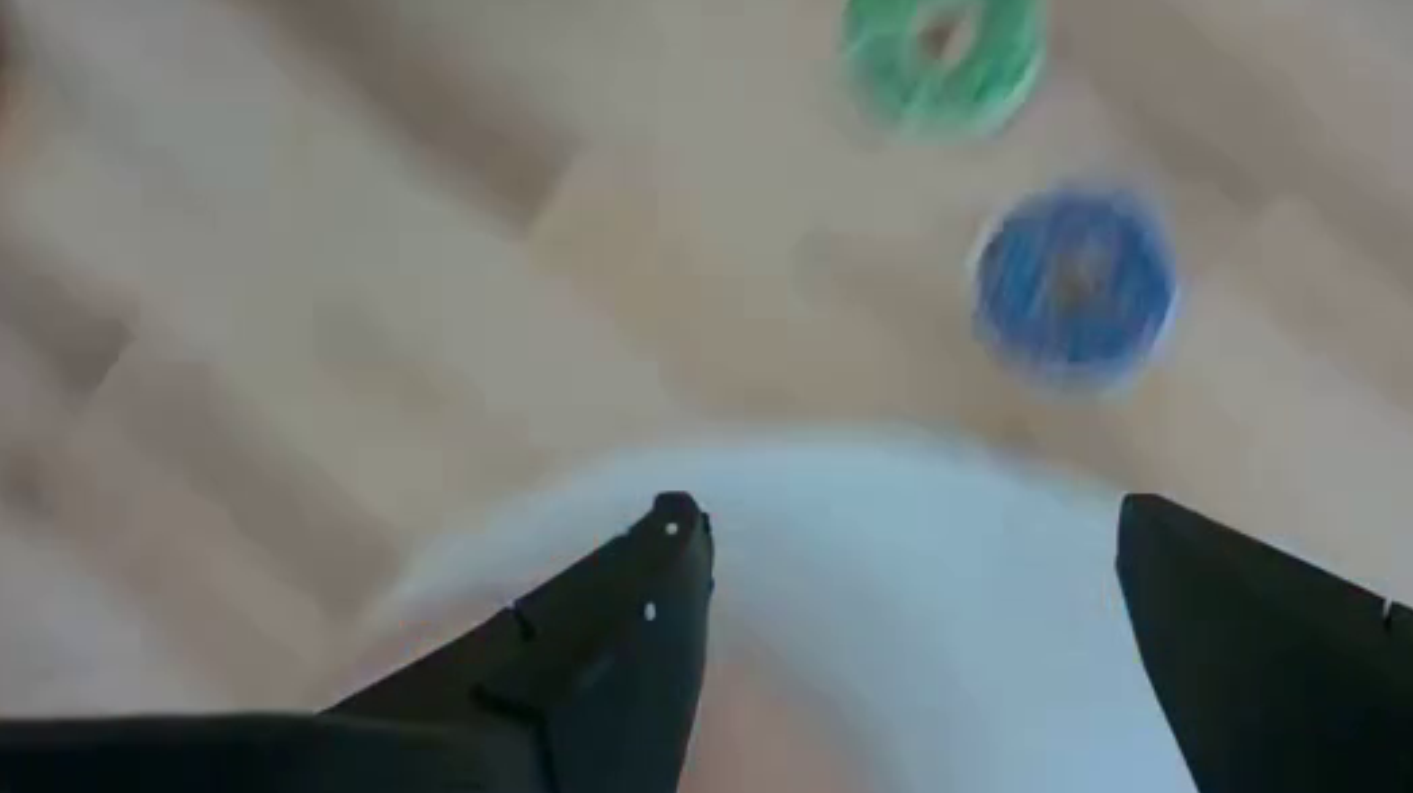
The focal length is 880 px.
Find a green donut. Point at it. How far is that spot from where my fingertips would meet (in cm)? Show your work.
Where the fingertips would meet: at (917, 528), depth ≈ 10.9 cm
Green donut: at (942, 12), depth ≈ 20.0 cm
Ahead = object depth - fingertip depth = 20.0 - 10.9 = 9.1 cm
Right of the fingertips ≈ 1.5 cm
Down from the fingertips ≈ -10.2 cm
Distance = √(ahead² + right² + down²) = √(9.1² + 1.5² + (-10.2)²) = 13.8 cm
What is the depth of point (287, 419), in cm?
25.5
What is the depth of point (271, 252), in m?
0.251
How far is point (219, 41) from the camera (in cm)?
24.8
